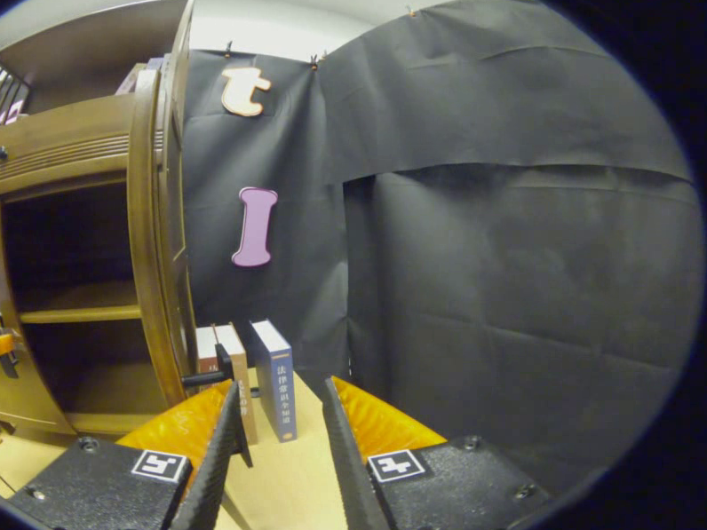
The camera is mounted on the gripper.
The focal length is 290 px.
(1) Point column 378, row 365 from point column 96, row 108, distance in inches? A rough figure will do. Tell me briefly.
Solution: Somewhere around 44 in.
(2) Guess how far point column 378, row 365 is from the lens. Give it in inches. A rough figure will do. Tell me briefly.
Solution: Estimated at 38 in.
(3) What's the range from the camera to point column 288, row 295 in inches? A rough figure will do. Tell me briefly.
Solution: That's 43 in.
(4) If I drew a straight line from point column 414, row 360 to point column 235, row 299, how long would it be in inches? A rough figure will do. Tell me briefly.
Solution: I get 27 in.
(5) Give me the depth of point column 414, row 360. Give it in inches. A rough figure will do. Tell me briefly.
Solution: I'd say 30 in.
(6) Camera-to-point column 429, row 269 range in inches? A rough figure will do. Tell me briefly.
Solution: 27 in from the camera.
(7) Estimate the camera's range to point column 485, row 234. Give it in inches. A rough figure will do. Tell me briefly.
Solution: The depth is 22 in.
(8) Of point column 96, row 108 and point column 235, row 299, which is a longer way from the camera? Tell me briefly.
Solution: My answer is point column 235, row 299.
